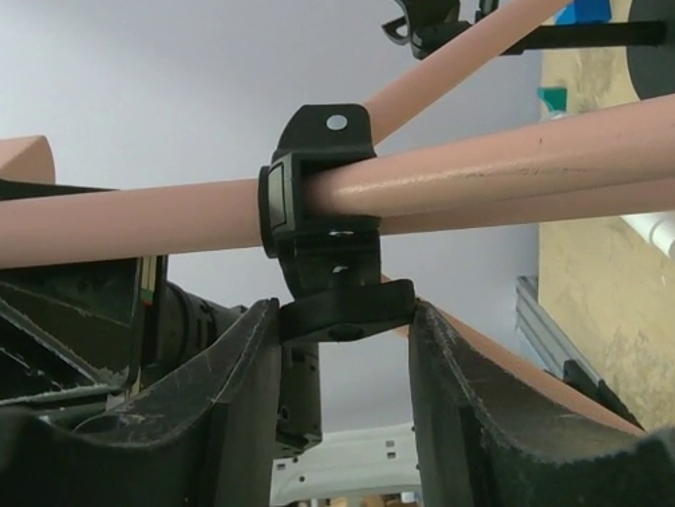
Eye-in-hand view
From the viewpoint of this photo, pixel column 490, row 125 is 748 millimetres away.
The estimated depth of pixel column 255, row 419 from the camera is 102 millimetres.
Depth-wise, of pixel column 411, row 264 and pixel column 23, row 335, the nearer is pixel column 23, row 335.
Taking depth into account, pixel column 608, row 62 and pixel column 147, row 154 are 554 millimetres apart.
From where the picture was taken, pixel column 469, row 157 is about 120 millimetres away.
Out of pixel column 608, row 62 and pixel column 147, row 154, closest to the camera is pixel column 608, row 62.
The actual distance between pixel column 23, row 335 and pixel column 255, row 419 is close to 120 millimetres.
